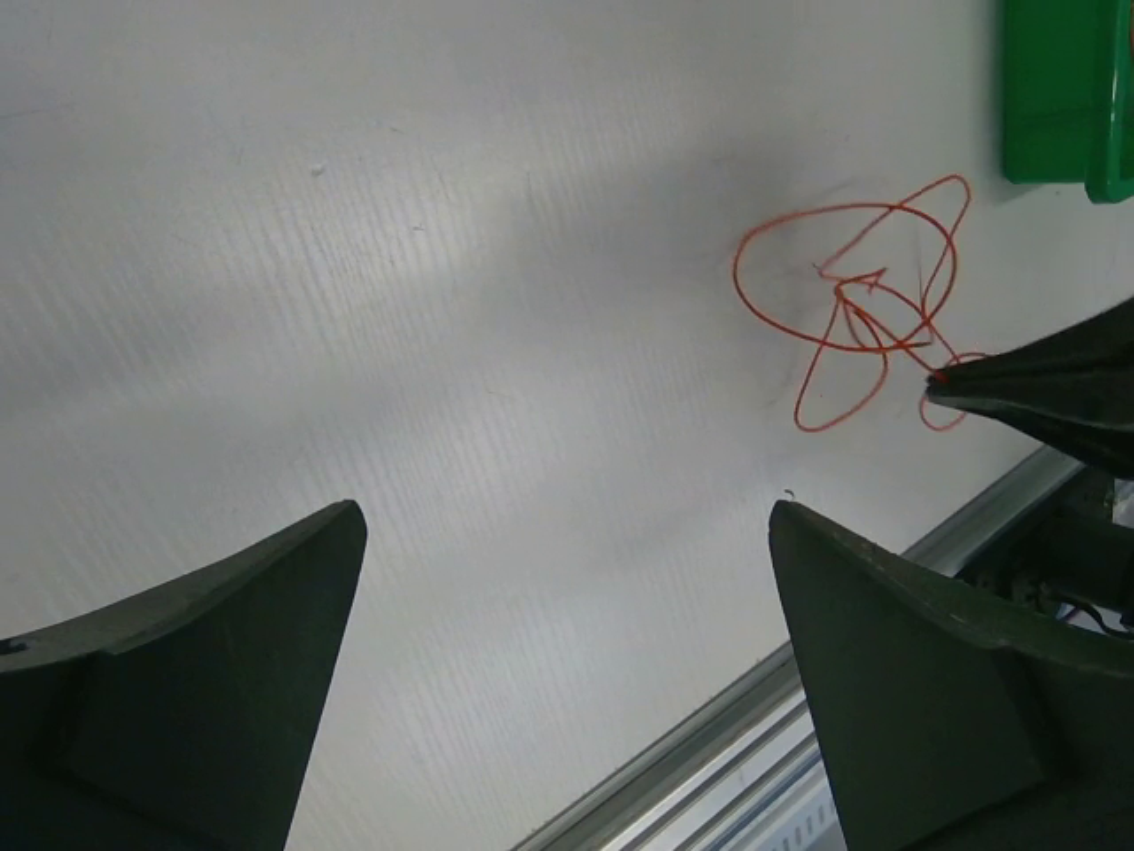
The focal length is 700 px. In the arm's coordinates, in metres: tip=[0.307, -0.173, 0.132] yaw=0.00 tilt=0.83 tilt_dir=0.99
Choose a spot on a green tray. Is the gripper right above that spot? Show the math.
Green tray: pixel (1069, 98)
Going straight down, the gripper lands at: (394, 419)
Error right in the image ≈ 0.362 m
Error up in the image ≈ 0.144 m
Image right, in the arm's axes = (cos(yaw), sin(yaw)) = (cos(0.00), sin(0.00)) = (1.000, 0.000)
Image up, in the arm's axes = (-sin(yaw), cos(yaw)) = (0.000, 1.000)
Move = error right × image right + error up × image up = 0.362 × (1.000, 0.000) + 0.144 × (0.000, 1.000) = (0.362, 0.144) m
Goal = tip + move = (0.307, -0.173) + (0.362, 0.144) = (0.669, -0.029) m
Distance to move = √(0.362² + 0.144²) = 0.390 m
Lined up (within 0.02 m)? 0.390 ≥ 0.02, so no
